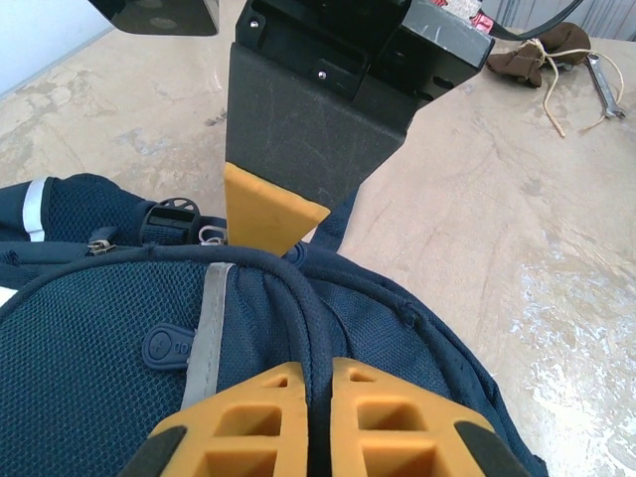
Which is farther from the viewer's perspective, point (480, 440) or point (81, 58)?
point (81, 58)

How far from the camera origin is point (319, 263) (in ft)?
0.56

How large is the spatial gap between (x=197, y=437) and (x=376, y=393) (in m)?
0.03

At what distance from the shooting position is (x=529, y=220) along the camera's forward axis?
30.3 centimetres

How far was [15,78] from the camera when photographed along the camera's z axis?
48.5cm

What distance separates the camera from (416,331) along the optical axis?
151mm

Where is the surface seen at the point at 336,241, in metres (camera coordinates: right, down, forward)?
(0.016, 0.003, 0.293)

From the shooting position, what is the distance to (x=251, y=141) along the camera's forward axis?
119 millimetres

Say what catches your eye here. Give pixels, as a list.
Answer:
- dark cord [299,288]

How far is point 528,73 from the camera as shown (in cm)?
41.6

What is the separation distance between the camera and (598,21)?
1.779ft

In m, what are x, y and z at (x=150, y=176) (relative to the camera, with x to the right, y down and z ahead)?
(-0.151, -0.057, 0.356)

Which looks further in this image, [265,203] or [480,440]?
[265,203]

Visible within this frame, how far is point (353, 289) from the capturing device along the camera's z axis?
0.16m

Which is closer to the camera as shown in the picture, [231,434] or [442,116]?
[231,434]

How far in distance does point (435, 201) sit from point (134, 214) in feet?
0.74

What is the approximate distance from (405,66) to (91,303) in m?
0.12

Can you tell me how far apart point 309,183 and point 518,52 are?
0.43 metres
